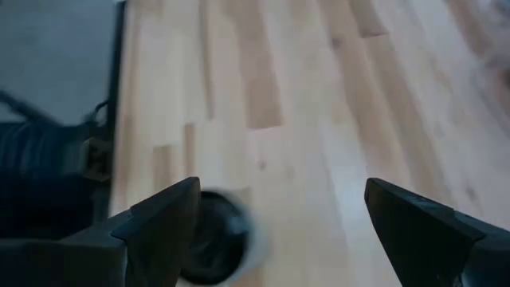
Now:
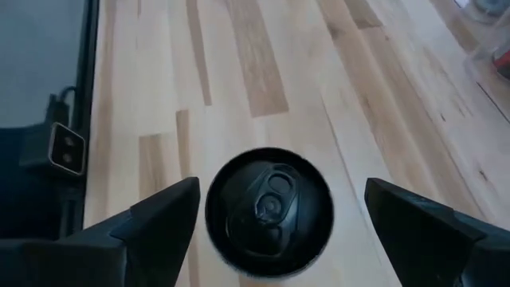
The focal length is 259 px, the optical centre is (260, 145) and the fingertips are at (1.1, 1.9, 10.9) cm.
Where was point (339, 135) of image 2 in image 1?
[328, 149]
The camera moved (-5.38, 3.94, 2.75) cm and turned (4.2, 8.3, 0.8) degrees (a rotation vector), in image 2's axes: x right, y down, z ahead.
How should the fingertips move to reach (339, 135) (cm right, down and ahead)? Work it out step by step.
In image 1: (328, 149)
Lens distortion: small
With the camera's turn undone = (328, 149) rotated by (-4.2, -8.3, -0.8) degrees = (289, 167)
Disparity in x = 289 - 339 = -50 px
Pixels from centre = 289 - 260 = 29 px
Depth = (focal length · move right - pixels from centre · move ahead) / disparity = (259 · (-5.38) - 29 · 2.75) / (-50) = (-1393.42 - 79.75) / (-50) = -1473.17 / (-50) = 29.5 cm
Right of the camera = (x - centre x) · depth / focal length = (339 - 260) · 29.5 / 259 = 9.0 cm
Down from the camera = (y - centre y) · depth / focal length = (135 - 145) · 29.5 / 259 = -1.1 cm
From the fingertips = (right, down, depth) - fingertips = (9.0, -1.1, 29.5) - (1.1, 1.9, 10.9) = (7.9, -3.0, 18.6) cm
Would the fingertips close on that exact spot? no
